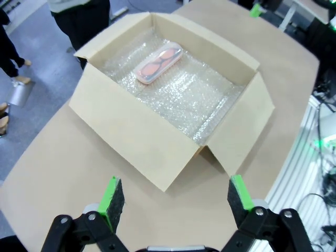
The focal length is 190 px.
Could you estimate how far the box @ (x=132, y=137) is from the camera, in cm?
40.9 centimeters
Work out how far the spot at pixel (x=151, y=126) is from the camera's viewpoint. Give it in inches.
15.4 inches
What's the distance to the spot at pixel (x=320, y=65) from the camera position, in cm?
136.9 centimeters
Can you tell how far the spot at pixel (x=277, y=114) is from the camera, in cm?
50.5 centimeters
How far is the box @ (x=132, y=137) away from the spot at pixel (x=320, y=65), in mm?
1962 millimeters
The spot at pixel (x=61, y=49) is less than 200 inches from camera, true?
Yes
